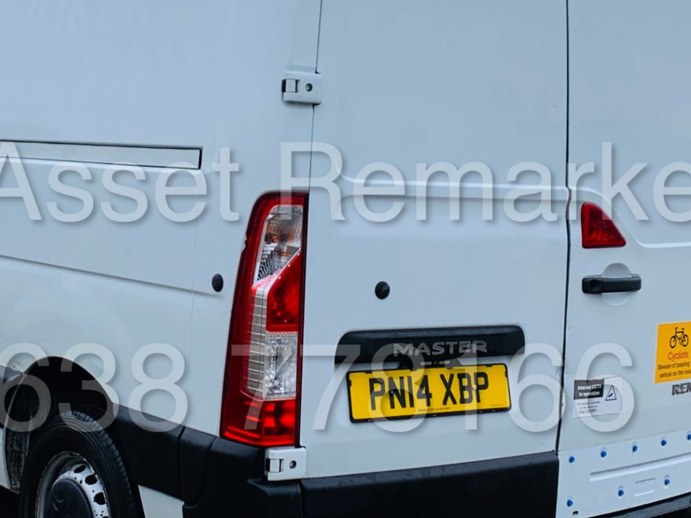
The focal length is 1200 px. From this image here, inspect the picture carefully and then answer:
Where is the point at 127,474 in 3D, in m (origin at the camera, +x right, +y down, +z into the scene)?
(-0.64, 0.63, 3.53)

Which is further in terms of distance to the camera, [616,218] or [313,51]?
[616,218]

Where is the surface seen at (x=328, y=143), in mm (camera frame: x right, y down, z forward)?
(-45, -304, 3153)

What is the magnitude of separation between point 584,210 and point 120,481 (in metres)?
1.61

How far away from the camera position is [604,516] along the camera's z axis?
12.6 ft

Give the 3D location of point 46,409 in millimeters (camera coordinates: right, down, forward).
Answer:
(-980, 493, 3898)

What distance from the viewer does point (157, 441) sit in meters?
3.36

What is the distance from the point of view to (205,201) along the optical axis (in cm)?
324

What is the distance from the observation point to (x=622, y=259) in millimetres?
3817

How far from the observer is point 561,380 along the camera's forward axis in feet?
12.1

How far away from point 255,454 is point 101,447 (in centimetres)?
70

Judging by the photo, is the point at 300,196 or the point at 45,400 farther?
the point at 45,400

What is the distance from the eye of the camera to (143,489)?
3448 mm

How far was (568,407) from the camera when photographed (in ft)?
12.1

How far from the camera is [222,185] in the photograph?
10.5 feet

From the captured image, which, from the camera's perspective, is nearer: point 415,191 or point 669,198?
point 415,191

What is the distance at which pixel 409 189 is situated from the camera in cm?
333

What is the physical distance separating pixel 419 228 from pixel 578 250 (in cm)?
61

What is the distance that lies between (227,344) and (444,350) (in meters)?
0.64

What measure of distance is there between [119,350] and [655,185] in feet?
5.90

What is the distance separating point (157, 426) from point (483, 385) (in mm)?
933
